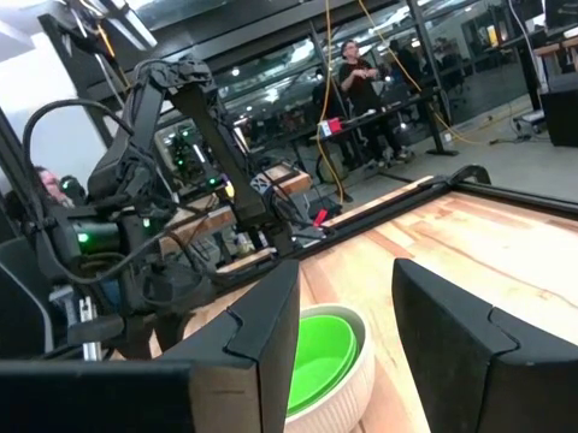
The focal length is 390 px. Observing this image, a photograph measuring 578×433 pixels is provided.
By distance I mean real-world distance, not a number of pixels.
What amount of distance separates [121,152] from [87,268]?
150mm

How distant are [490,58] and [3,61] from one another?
458.3 cm

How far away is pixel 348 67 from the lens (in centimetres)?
394.7

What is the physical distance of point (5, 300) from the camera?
2.532 m

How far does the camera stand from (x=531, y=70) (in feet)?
11.740

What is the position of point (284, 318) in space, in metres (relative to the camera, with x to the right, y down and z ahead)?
(-0.001, 0.020, 0.078)

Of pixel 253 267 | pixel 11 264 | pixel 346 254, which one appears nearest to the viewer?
pixel 346 254

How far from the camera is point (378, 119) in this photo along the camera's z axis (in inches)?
158.06

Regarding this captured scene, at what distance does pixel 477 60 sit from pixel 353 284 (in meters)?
4.439

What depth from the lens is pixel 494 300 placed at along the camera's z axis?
40.9 cm

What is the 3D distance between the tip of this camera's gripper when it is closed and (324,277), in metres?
0.559

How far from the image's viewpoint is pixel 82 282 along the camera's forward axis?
1.384 feet

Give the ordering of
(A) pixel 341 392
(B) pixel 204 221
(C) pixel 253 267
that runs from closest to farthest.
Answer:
(A) pixel 341 392
(C) pixel 253 267
(B) pixel 204 221

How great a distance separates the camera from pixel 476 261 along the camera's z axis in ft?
1.634

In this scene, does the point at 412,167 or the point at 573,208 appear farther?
the point at 412,167

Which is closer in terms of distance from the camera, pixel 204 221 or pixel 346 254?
pixel 346 254

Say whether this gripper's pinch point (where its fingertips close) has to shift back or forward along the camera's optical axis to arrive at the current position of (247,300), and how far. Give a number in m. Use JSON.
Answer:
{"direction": "back", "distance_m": 0.029}

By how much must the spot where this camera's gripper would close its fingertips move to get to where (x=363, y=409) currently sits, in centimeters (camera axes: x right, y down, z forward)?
(4.3, 14.1, 21.2)

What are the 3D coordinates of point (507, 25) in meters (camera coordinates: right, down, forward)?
(2.033, -1.776, 3.484)

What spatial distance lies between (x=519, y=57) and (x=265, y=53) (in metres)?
2.556

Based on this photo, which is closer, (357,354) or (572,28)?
(357,354)

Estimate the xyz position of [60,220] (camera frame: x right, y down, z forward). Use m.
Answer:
(-0.241, 0.004, 0.433)

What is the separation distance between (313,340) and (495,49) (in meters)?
4.734

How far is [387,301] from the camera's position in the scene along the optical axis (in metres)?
0.500

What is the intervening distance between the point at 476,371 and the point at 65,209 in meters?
0.464

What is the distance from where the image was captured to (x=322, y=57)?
407.9cm

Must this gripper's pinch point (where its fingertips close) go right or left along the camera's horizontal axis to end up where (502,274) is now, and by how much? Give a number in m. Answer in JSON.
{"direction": "right", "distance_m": 0.234}
